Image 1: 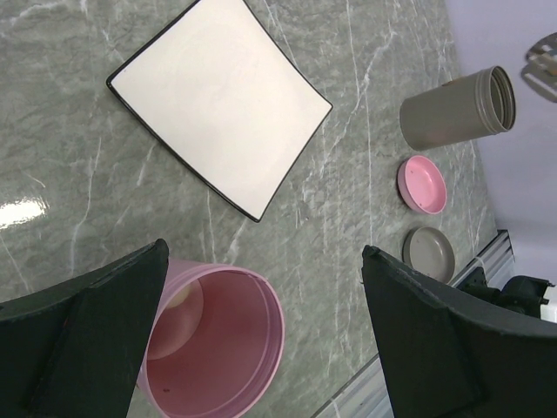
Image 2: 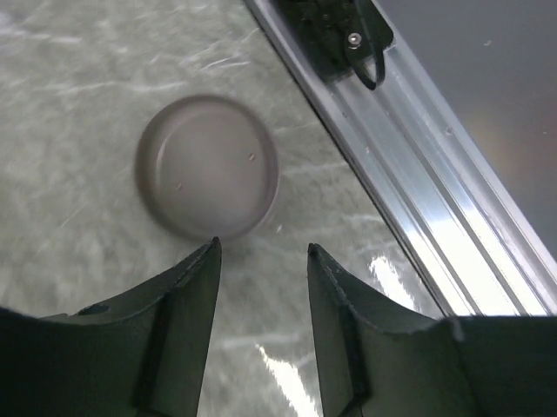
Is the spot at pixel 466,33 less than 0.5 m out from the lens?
Yes.
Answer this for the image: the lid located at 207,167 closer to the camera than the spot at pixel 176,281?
No.
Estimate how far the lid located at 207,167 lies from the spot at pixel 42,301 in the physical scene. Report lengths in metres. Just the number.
0.169
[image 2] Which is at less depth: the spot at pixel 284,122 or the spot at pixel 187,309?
spot at pixel 187,309
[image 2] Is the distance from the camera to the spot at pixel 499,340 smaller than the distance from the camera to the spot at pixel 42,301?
Yes.
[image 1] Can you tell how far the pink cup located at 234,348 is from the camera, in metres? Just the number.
0.297
